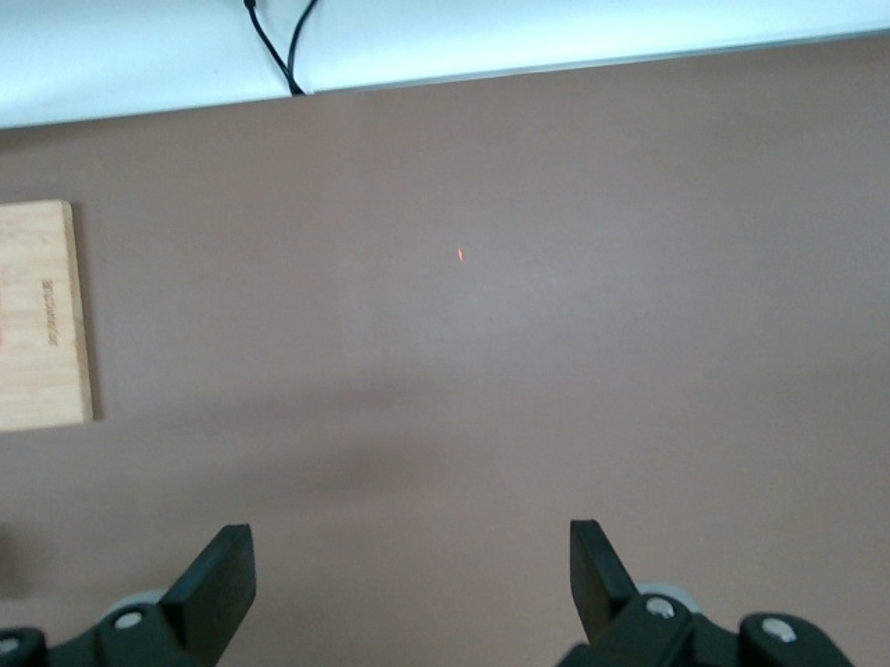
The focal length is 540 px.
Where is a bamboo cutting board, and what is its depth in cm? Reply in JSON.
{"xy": [45, 374], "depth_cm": 56.1}
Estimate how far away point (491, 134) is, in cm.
58.8
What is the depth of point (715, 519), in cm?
59.4
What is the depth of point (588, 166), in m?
0.59
